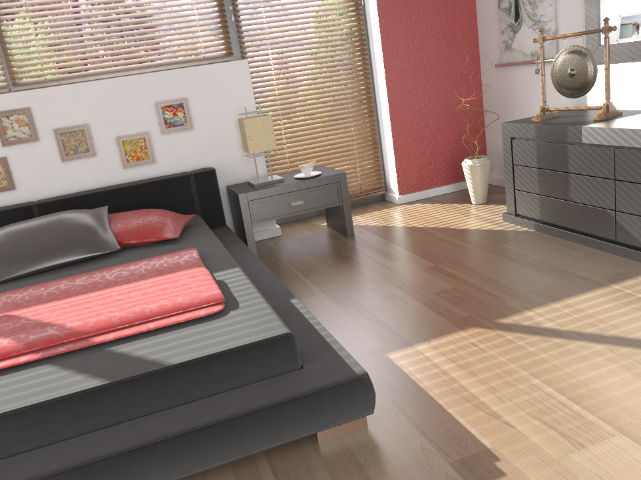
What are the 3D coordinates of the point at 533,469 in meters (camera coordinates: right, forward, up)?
(0.54, 1.51, -0.59)

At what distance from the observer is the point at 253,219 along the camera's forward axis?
360 cm

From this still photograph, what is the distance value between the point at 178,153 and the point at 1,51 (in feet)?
4.02

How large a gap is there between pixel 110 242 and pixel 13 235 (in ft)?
1.51

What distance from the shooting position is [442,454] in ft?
5.33

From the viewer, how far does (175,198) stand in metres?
3.67

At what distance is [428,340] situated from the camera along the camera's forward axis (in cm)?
229

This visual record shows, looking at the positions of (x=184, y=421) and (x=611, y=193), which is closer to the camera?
(x=184, y=421)

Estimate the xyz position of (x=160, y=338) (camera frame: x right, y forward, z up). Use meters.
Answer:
(-0.52, 1.90, -0.32)

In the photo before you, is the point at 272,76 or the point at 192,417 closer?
the point at 192,417

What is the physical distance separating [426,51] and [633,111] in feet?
5.37

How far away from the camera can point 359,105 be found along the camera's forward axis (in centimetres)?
442

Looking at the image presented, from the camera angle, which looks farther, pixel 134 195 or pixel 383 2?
pixel 383 2

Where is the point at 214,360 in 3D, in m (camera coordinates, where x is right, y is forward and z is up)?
(-0.31, 1.73, -0.35)

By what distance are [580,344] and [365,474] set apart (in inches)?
38.3

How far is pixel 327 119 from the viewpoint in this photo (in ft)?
14.3

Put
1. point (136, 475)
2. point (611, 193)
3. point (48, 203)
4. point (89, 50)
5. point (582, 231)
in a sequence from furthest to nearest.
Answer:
point (89, 50)
point (48, 203)
point (582, 231)
point (611, 193)
point (136, 475)

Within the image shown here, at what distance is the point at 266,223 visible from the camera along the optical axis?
409 centimetres

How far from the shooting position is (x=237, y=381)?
1.76m

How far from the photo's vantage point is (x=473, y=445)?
1.64 meters

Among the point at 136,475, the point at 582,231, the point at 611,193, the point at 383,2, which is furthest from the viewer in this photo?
the point at 383,2

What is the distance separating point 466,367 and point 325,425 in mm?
598

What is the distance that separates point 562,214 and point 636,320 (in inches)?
42.1
